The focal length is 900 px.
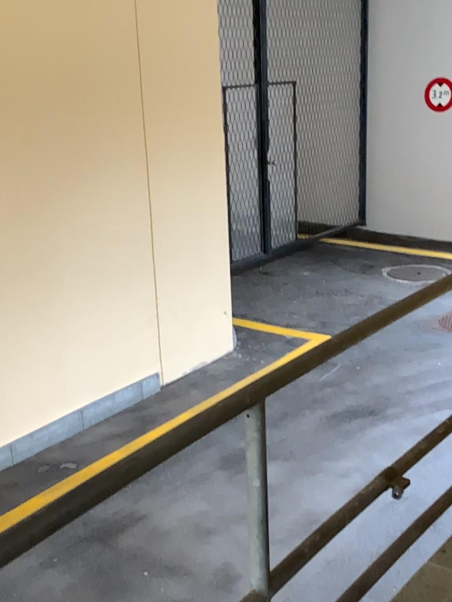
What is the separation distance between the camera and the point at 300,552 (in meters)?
1.96

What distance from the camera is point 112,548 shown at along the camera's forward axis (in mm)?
4645

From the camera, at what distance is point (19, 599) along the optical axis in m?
4.24

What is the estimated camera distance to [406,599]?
2.57 m

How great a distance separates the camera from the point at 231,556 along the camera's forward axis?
451 cm

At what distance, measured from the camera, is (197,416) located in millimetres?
1680
